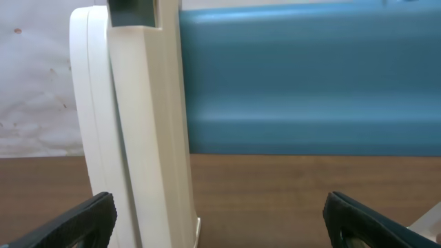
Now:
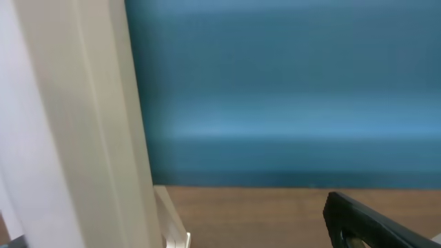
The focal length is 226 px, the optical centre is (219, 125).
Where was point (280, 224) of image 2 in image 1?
[283, 210]
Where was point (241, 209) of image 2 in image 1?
[247, 197]
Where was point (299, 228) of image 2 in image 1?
[299, 214]
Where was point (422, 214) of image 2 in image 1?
[413, 205]
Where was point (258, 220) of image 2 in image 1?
[263, 206]
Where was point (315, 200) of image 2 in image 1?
[315, 190]
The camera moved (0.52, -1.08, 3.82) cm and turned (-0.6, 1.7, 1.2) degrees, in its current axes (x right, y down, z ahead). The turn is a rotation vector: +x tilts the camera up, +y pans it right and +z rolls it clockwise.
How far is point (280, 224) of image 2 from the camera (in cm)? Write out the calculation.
In image 1: (283, 210)
Lens distortion: small
Without the rotation = (283, 210) rotated by (0.6, -1.7, -1.2) degrees = (277, 205)
Parallax in y = 205 - 224 = -19 px
Pixels from centre = 205 - 125 = 80 px
Depth = (focal length · move down - pixels from centre · move ahead) / parallax = (226 · (-1.08) - 80 · 3.82) / (-19) = (-244.08 - 305.6) / (-19) = -549.68 / (-19) = 28.9 cm
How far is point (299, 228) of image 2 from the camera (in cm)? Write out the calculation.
In image 1: (299, 214)
Lens distortion: small
Without the rotation = (299, 214) rotated by (0.6, -1.7, -1.2) degrees = (293, 209)
Parallax in y = 209 - 228 = -19 px
Pixels from centre = 209 - 125 = 84 px
Depth = (focal length · move down - pixels from centre · move ahead) / parallax = (226 · (-1.08) - 84 · 3.82) / (-19) = (-244.08 - 320.88) / (-19) = -564.96 / (-19) = 29.7 cm
